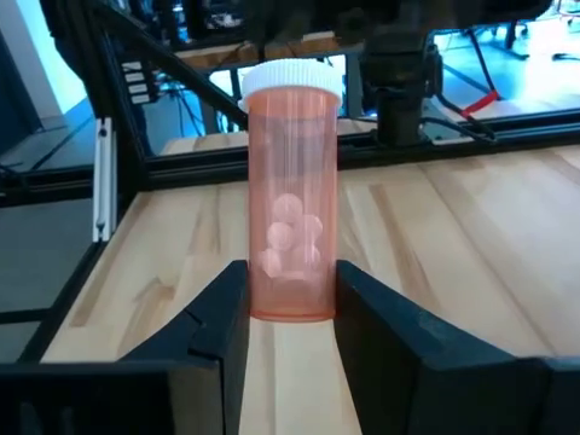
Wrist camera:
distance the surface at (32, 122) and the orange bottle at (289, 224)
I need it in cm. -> distance from the surface at (32, 122) to the orange bottle at (289, 224) is roughly 423.7 centimeters
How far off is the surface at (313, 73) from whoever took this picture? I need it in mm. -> The estimated depth of the surface at (313, 73) from the camera is 91 millimeters.
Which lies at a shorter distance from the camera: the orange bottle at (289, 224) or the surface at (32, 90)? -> Checking the orange bottle at (289, 224) against the surface at (32, 90), the one with less depth is the orange bottle at (289, 224).
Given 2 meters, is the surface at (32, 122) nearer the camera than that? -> No
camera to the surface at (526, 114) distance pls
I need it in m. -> The camera is separated from the surface at (526, 114) by 0.561 meters.
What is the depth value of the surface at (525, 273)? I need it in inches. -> The z-distance from the camera to the surface at (525, 273) is 13.0 inches.
